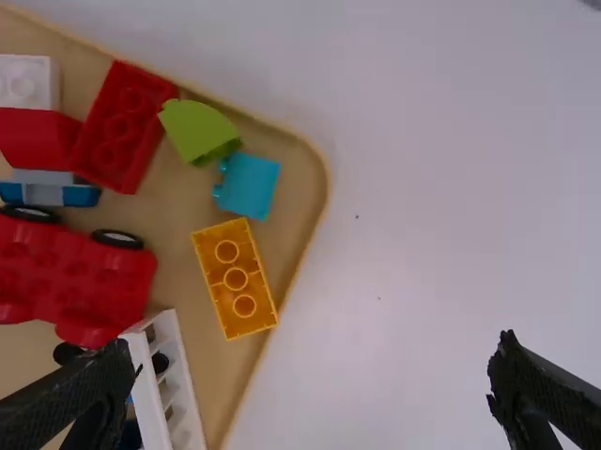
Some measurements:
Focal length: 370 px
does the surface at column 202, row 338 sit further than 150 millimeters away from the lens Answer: yes
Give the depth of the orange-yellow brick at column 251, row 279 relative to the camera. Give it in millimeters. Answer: Roughly 209 millimeters from the viewpoint.
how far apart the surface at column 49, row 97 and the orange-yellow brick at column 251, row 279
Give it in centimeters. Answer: Around 15.2 centimeters, point to point.
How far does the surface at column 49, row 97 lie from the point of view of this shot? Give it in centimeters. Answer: 20.2 centimeters, roughly.
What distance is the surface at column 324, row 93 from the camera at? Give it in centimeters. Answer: The depth is 22.4 centimeters.
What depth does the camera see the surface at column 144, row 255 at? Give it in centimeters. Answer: Close to 20.4 centimeters.
